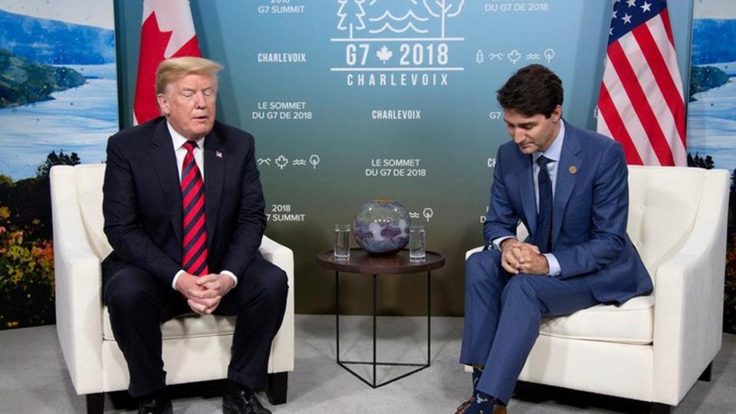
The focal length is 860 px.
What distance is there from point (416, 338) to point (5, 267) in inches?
87.2

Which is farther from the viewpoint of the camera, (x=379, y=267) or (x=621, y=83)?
(x=621, y=83)

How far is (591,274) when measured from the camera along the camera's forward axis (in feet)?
10.2

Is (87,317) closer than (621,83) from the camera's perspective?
Yes

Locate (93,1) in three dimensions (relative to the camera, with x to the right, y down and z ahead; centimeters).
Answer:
(-146, -109, 459)

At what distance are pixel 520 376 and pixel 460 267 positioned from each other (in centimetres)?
150

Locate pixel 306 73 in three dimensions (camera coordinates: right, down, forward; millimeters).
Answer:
(-331, -713, 4617)

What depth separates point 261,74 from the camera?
4.63m

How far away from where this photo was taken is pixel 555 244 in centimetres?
321

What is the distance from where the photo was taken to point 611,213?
122 inches

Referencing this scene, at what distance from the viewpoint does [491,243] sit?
3.32 m

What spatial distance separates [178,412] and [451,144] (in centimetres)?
210

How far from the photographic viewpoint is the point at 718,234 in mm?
3436

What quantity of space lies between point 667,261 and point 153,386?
6.14ft

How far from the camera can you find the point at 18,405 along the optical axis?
337cm

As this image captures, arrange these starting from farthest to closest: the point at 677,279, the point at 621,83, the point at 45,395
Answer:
the point at 621,83 > the point at 45,395 > the point at 677,279

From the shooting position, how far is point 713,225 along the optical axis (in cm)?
343

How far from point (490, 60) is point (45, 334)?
2734 millimetres

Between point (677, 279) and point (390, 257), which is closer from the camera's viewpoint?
point (677, 279)

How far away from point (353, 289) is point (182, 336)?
1714mm

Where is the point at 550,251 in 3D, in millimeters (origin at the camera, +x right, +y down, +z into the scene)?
(684, 168, 3225)

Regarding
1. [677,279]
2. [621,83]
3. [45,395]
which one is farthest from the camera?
[621,83]

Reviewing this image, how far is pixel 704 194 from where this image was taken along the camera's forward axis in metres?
3.53
